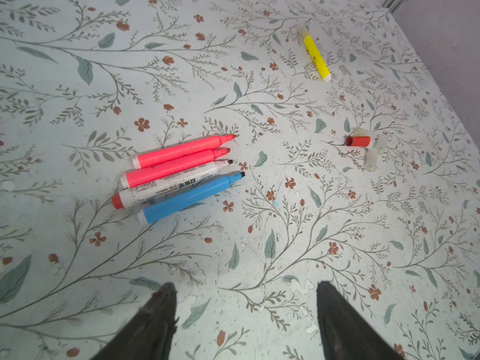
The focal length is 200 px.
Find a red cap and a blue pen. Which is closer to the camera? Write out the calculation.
Red cap: at (352, 140), depth ≈ 32.8 cm
Blue pen: at (162, 209), depth ≈ 20.2 cm
Comparison: 20.2 < 32.8
Answer: blue pen
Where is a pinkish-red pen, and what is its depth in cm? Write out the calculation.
Pixel: (154, 158)
Edges: (132, 163), (235, 137)
Apparent span = √((235 − 132)² + (163 − 137)²) = 106 px
Real span ≈ 12.0 cm
Distance = focal length × real span ÷ apparent span = 200 × 12.0 ÷ 106 = 22.6 cm
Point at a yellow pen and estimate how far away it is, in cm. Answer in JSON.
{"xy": [308, 41], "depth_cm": 39.5}
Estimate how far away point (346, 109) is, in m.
0.374
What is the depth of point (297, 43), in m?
0.398
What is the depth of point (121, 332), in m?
0.065
